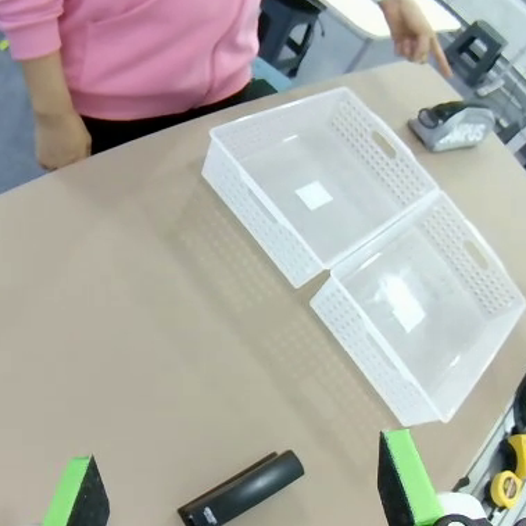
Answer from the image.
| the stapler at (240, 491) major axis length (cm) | 12.1 |
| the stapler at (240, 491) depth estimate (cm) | 43.6 |
